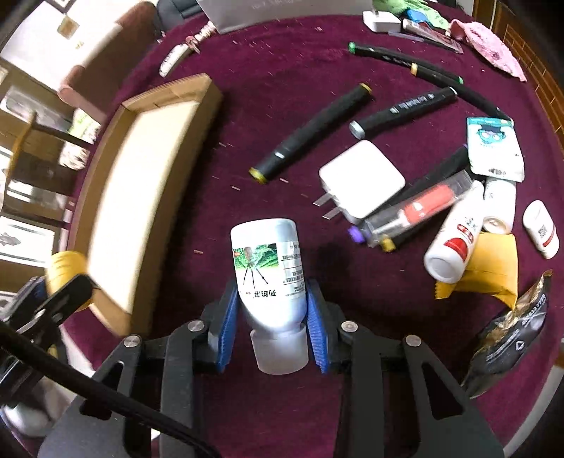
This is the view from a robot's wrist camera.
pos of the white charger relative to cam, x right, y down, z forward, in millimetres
(63, -37, 137)

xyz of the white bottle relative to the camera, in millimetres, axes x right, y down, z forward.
(-1, 16, 93)

